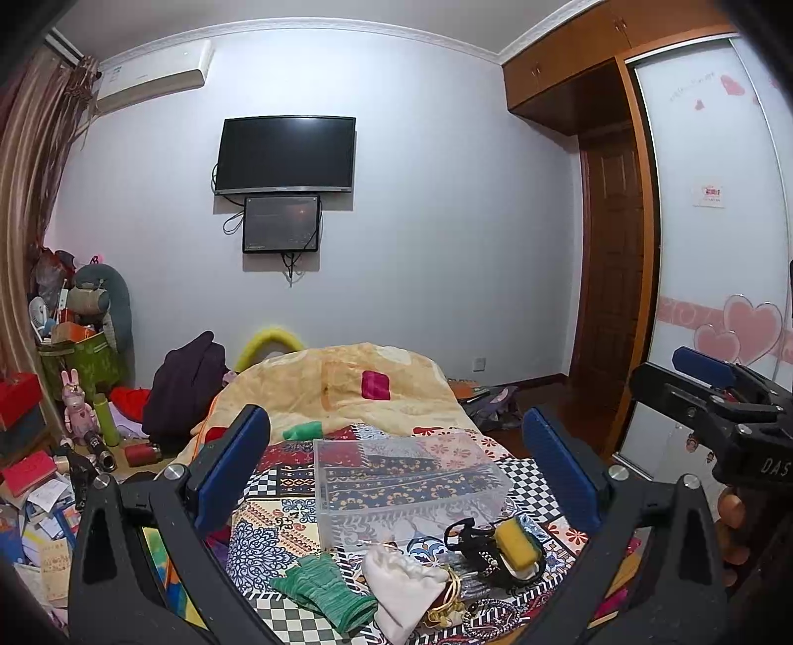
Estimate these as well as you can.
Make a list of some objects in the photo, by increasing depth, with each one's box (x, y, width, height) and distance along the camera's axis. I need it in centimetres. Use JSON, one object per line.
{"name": "clear plastic box", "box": [314, 432, 197, 118], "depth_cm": 42.5}
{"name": "green knitted glove", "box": [283, 421, 40, 20], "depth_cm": 64.1}
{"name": "beige blanket", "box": [176, 343, 300, 121], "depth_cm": 87.6}
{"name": "black flat-screen television", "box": [215, 116, 140, 78], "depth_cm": 128.1}

